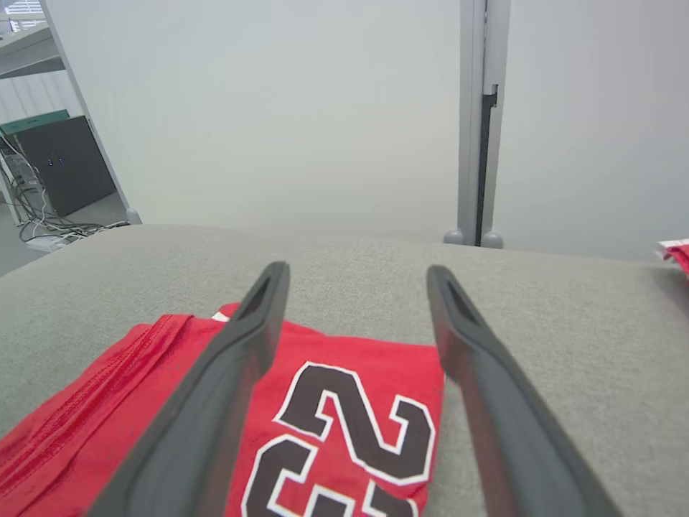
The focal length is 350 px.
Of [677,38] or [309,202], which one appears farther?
[309,202]

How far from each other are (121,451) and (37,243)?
6.273ft

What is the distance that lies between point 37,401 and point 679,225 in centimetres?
82.5

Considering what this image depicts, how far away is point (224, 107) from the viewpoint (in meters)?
0.781

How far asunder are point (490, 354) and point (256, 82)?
77.5cm

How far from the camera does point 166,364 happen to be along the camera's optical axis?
0.231 meters

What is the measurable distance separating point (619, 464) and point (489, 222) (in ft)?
1.769

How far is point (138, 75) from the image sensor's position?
838 mm

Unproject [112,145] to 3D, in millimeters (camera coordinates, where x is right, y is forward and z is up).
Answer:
(-656, 1004, 321)

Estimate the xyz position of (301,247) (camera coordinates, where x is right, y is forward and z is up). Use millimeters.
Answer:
(-55, 445, 15)

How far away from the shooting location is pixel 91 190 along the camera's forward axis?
1.988m

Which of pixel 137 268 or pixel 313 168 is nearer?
pixel 137 268

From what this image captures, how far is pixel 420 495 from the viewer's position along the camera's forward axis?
153 millimetres

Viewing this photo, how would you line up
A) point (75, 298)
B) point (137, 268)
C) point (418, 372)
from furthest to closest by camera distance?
1. point (137, 268)
2. point (75, 298)
3. point (418, 372)

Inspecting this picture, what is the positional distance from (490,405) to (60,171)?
2308 mm

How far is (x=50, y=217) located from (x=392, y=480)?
211.4 cm

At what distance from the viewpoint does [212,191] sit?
36.38 inches

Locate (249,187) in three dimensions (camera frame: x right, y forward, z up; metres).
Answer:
(-0.232, 0.864, 0.176)

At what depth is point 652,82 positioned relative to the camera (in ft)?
1.493

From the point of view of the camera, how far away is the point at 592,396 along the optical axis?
20.3 cm

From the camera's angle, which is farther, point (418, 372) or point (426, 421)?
point (418, 372)

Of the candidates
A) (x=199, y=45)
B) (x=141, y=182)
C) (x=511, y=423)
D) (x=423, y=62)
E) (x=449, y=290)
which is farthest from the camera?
(x=141, y=182)

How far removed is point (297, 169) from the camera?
2.561 feet
